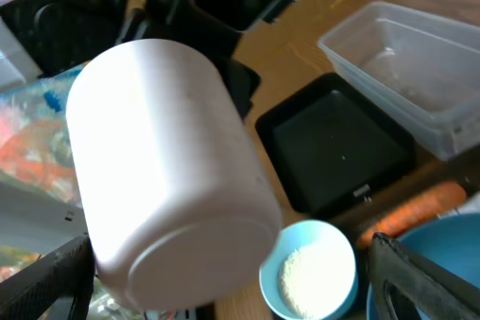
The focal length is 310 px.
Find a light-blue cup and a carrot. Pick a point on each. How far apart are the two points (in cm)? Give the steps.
Light-blue cup: pixel (308, 233), depth ≈ 40.0 cm
Carrot: pixel (437, 201), depth ≈ 34.2 cm
Gap across the image ≈ 14.1 cm
Depth gap = 40.0 − 34.2 = 5.8 cm
Straight-line distance = √(gap across the image² + depth gap²) = √(14.1² + 5.8²) = 15.2 cm
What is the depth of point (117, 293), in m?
0.089
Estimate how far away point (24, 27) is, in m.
0.210
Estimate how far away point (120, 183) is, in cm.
8.4
